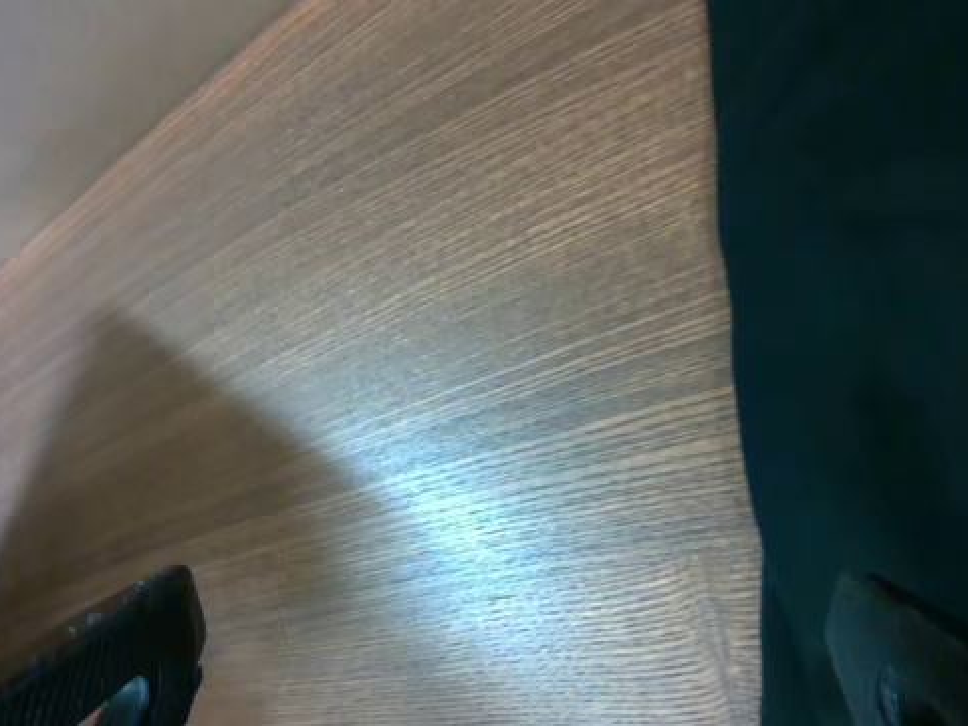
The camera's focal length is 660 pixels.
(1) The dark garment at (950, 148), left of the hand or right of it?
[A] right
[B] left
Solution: [A]
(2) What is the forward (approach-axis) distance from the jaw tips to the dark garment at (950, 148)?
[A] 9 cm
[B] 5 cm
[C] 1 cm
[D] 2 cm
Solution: [A]
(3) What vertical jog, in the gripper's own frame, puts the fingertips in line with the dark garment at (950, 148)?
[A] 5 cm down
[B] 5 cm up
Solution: [B]
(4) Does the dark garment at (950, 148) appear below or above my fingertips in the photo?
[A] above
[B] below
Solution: [A]
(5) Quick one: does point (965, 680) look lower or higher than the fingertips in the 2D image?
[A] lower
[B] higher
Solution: [A]
